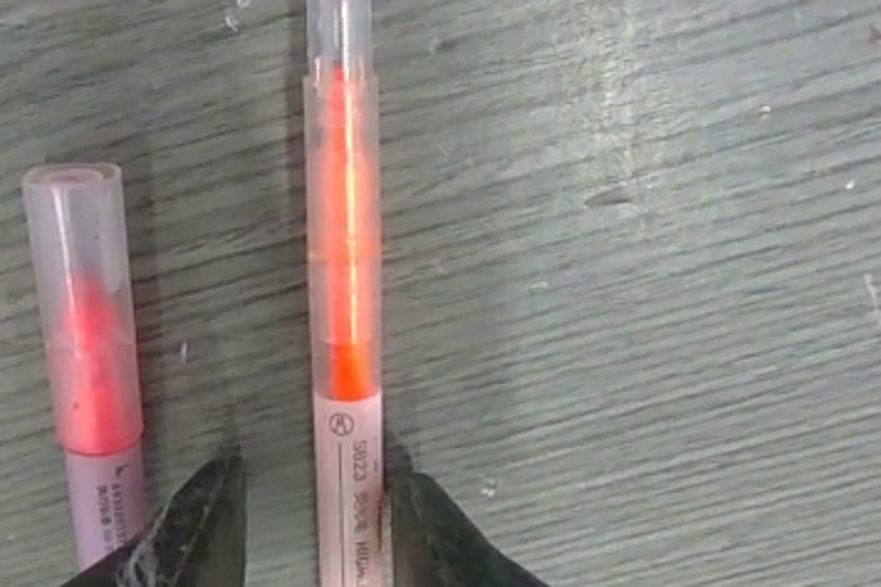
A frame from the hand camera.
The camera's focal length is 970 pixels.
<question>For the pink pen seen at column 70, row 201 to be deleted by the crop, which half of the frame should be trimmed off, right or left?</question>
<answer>left</answer>
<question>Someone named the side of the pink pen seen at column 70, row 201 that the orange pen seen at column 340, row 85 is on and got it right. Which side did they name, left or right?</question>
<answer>right</answer>
